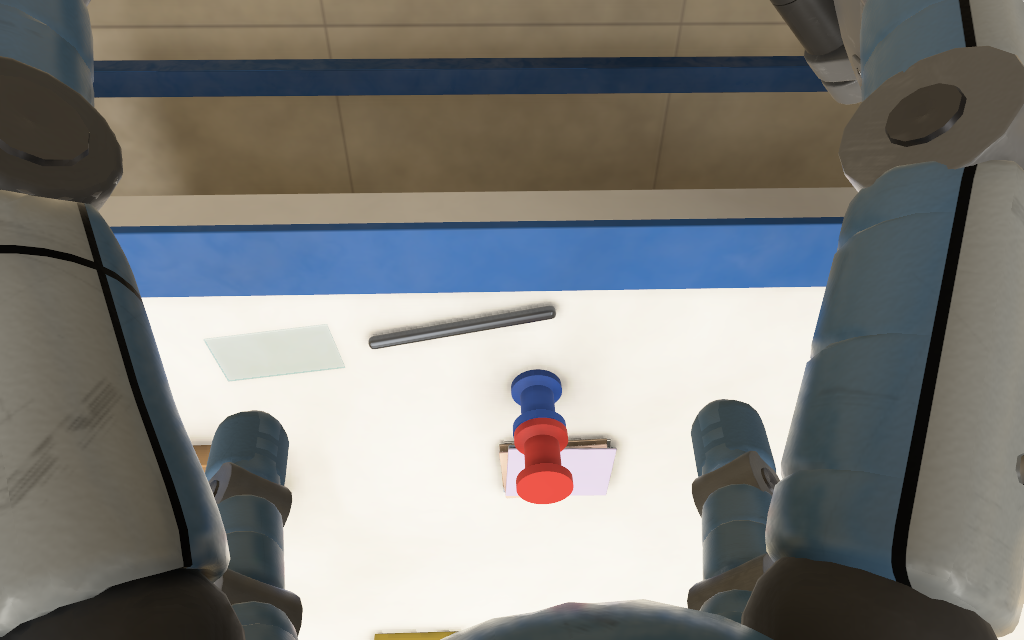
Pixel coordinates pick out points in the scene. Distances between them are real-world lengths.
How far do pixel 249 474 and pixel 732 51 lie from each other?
4.326 ft

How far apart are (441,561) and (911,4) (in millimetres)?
992

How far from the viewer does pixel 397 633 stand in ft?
3.70

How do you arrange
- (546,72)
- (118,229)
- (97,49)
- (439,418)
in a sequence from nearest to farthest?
(118,229), (439,418), (546,72), (97,49)

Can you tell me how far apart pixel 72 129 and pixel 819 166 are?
155.5 cm

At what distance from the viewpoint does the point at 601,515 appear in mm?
920

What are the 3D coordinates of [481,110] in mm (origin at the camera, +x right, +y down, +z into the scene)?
(-56, -385, 1339)

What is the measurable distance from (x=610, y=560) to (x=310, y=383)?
50.4 cm

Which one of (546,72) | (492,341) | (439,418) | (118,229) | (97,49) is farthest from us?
(97,49)

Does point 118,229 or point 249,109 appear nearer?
point 118,229

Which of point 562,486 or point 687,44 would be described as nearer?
point 562,486

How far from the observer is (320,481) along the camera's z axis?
0.85 m

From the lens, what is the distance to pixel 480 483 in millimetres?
863

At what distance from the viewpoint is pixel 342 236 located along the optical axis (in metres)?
0.60

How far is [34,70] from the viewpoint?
0.06m

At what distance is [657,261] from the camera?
630mm

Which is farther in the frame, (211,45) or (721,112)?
(721,112)

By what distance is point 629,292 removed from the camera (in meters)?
0.67

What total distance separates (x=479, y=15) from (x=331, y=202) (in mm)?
729

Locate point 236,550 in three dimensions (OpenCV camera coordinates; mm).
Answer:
(-46, 39, 122)

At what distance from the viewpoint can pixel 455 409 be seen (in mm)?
770

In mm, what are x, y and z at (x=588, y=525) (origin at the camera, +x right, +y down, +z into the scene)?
(98, 264, 935)

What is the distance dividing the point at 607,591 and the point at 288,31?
1.04 meters
